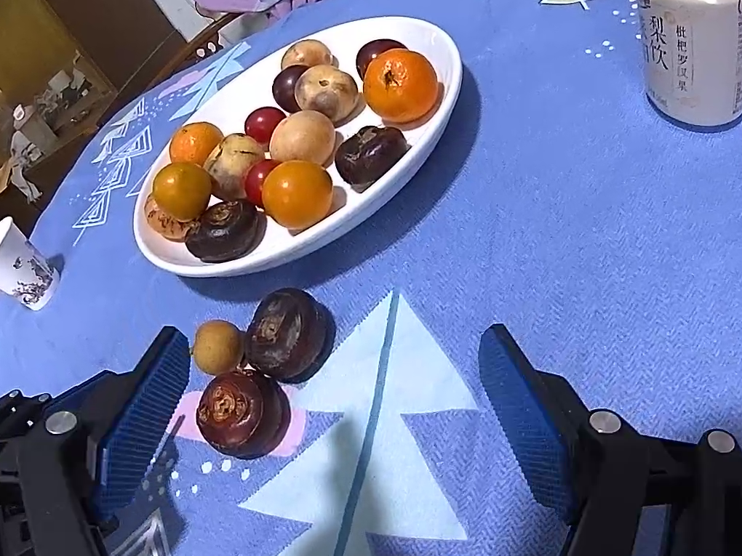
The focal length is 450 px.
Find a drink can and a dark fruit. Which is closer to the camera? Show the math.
Drink can: at (711, 90), depth: about 15.1 cm
Dark fruit: at (286, 329), depth: about 19.4 cm
Depths: 15.1 < 19.4
Closer: drink can
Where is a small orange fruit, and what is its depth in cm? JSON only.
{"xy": [399, 86], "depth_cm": 24.7}
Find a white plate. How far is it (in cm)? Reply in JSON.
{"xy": [250, 90], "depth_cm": 39.6}
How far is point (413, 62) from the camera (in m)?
0.25
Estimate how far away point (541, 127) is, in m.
0.23
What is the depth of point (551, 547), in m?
0.10
